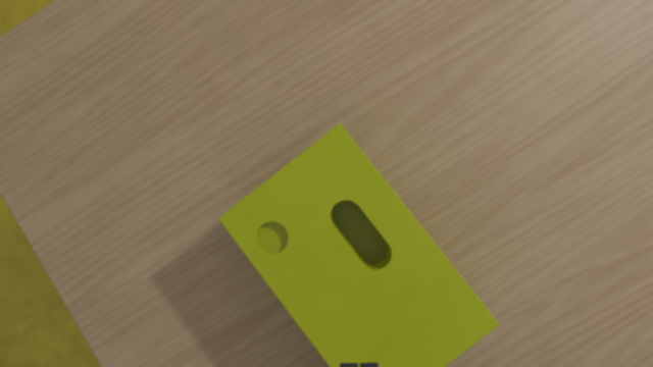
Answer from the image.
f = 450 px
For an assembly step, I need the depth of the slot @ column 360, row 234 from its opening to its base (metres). 0.026 m
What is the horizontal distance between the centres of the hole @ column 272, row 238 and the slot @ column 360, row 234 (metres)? 0.057 m
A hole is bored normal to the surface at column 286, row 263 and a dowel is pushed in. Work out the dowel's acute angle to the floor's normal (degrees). 0 degrees
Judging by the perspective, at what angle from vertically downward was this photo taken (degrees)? 4 degrees
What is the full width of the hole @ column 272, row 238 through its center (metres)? 0.021 m
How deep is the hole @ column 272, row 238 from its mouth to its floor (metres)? 0.005 m
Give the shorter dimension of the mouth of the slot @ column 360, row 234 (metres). 0.021 m
